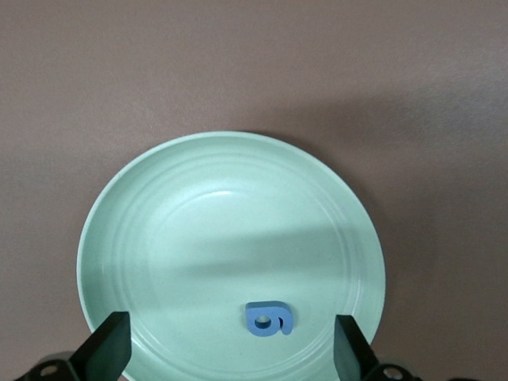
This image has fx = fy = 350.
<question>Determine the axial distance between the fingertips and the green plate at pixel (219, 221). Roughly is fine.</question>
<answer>Around 8 centimetres forward.</answer>
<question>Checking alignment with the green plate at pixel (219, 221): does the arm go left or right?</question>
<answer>I'm going with left.</answer>
